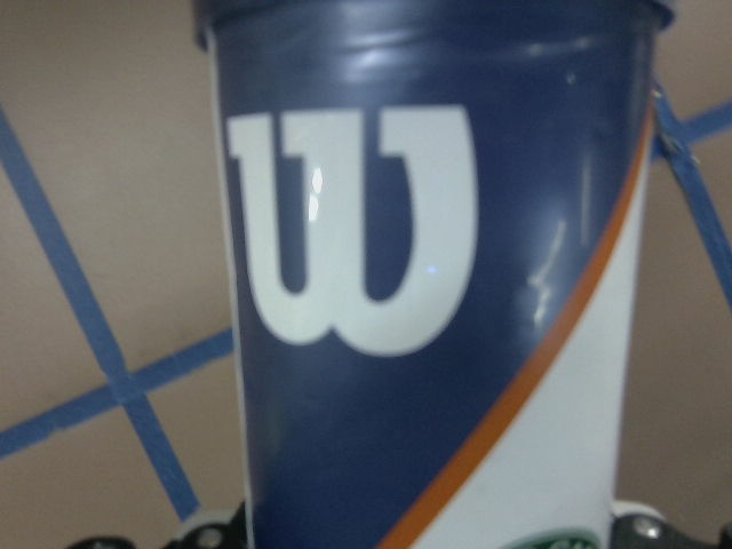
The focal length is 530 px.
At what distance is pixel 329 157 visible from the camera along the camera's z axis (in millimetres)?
116

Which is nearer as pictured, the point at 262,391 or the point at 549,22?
the point at 549,22

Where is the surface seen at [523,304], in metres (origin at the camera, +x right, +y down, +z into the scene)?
(0.036, 0.007, 0.123)

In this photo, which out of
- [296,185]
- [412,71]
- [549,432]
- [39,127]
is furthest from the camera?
[39,127]

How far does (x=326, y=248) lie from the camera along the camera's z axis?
0.388 feet

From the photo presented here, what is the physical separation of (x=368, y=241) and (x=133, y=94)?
0.142 metres

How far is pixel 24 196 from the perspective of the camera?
20.1 centimetres

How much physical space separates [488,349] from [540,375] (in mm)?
33

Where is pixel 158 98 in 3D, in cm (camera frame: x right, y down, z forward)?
(-8.0, -6.8, 20.2)

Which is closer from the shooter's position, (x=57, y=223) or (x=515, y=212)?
(x=515, y=212)

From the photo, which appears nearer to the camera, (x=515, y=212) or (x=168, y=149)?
(x=515, y=212)

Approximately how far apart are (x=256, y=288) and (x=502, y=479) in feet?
0.259

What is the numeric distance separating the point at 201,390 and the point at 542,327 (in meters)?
0.134

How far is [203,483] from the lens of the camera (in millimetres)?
209

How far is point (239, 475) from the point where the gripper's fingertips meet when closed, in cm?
8.2

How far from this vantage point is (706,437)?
21.9 centimetres

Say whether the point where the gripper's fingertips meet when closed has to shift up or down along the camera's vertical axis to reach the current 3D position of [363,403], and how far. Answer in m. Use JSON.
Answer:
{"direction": "up", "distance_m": 0.030}

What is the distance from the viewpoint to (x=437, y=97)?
0.341ft

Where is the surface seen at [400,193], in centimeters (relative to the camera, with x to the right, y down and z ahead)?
(0.7, -1.6, 10.6)

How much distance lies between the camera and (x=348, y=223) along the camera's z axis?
0.372 ft

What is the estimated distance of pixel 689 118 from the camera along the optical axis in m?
0.213

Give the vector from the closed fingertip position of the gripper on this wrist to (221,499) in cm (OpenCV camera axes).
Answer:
(-7.0, 3.0, 4.9)

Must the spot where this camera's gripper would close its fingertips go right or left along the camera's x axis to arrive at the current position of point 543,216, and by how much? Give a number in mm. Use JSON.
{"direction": "right", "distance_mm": 27}

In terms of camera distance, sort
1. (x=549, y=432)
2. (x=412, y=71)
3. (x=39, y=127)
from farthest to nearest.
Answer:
(x=39, y=127) → (x=549, y=432) → (x=412, y=71)

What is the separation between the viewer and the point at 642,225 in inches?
8.35

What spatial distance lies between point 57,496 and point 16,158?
132mm

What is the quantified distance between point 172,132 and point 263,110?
0.292ft
